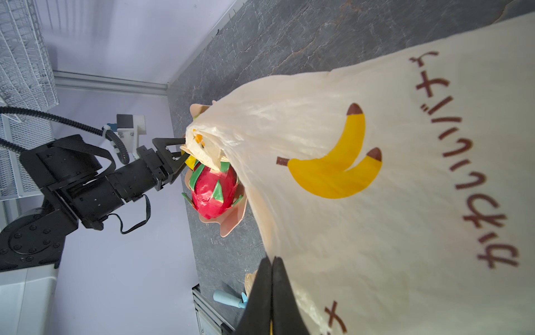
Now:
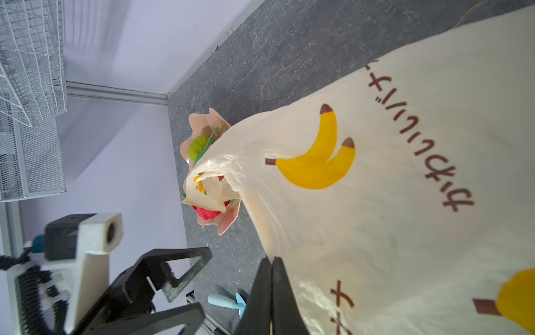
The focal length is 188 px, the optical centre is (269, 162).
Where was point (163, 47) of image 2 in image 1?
[159, 31]
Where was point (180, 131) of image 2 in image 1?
[181, 124]
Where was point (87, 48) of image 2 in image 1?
[77, 34]
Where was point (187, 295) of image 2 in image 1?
[193, 288]
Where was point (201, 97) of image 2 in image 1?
[202, 87]
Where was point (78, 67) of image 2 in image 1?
[70, 55]
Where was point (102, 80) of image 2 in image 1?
[97, 69]
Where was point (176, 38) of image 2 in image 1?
[173, 22]
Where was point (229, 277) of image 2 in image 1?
[234, 275]
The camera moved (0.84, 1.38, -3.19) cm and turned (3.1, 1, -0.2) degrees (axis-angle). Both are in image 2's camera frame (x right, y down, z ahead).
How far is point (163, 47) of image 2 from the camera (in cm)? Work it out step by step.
Match in image 1: (159, 31)
Lens distortion: small, but non-square pixels can throw off triangulation
Estimated depth: about 47.3 cm
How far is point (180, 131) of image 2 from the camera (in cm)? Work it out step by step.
Match in image 1: (181, 124)
Lens distortion: small
Without the rotation = (181, 124) rotated by (-3.1, -1, 0.2) degrees = (178, 134)
Shift in y = 134 - 131 = 3 px, too small to triangulate
Estimated depth: about 64.3 cm
